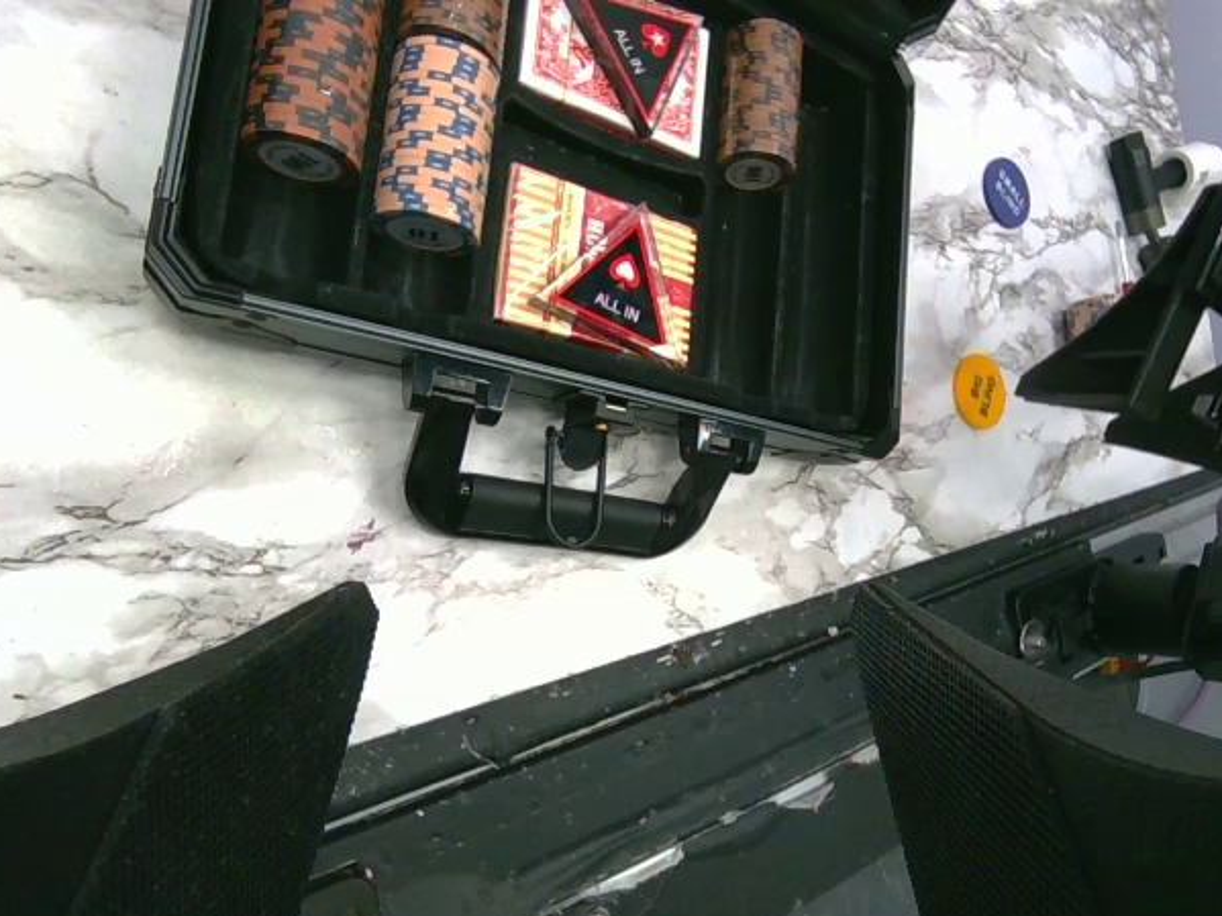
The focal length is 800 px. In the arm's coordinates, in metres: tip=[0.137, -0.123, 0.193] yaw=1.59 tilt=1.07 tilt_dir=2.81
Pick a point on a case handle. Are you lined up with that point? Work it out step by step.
Case handle: at (466, 504)
Going straight down, the gripper lands at: (374, 587)
Error right in the picture: about 0.029 m
Error up in the picture: about 0.031 m
Picture right, in the arm's axes = (cos(yaw), sin(yaw)) = (cos(1.59), sin(1.59)) = (-0.019, 1.000)
Picture up, in the arm's axes = (-sin(yaw), cos(yaw)) = (-1.000, -0.019)
Move = error right * picture right + error up * picture up = 0.029 * (-0.019, 1.000) + 0.031 * (-1.000, -0.019) = (-0.032, 0.028) m
Target = tip + move = (0.137, -0.123) + (-0.032, 0.028) = (0.105, -0.095) m
Distance to move = sqrt((-0.032)^2 + 0.028^2) = 0.043 m
Lined up (within 0.02 m)? 0.043 >= 0.02, so no
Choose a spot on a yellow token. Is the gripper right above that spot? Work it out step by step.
Yellow token: at (978, 378)
Going straight down, the gripper lands at: (374, 587)
Error right in the picture: about 0.371 m
Error up in the picture: about 0.129 m
Picture right, in the arm's axes = (cos(yaw), sin(yaw)) = (cos(1.59), sin(1.59)) = (-0.019, 1.000)
Picture up, in the arm's axes = (-sin(yaw), cos(yaw)) = (-1.000, -0.019)
Move = error right * picture right + error up * picture up = 0.371 * (-0.019, 1.000) + 0.129 * (-1.000, -0.019) = (-0.136, 0.369) m
Target = tip + move = (0.137, -0.123) + (-0.136, 0.369) = (0.001, 0.246) m
Distance to move = sqrt((-0.136)^2 + 0.369^2) = 0.393 m
Lined up (within 0.02 m)? 0.393 >= 0.02, so no
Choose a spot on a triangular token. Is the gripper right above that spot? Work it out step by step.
Triangular token: at (643, 39)
Going straight down, the gripper lands at: (374, 587)
Error right in the picture: about 0.098 m
Error up in the picture: about 0.237 m
Picture right, in the arm's axes = (cos(yaw), sin(yaw)) = (cos(1.59), sin(1.59)) = (-0.019, 1.000)
Picture up, in the arm's axes = (-sin(yaw), cos(yaw)) = (-1.000, -0.019)
Move = error right * picture right + error up * picture up = 0.098 * (-0.019, 1.000) + 0.237 * (-1.000, -0.019) = (-0.239, 0.093) m
Target = tip + move = (0.137, -0.123) + (-0.239, 0.093) = (-0.102, -0.030) m
Distance to move = sqrt((-0.239)^2 + 0.093^2) = 0.256 m
Lined up (within 0.02 m)? 0.256 >= 0.02, so no
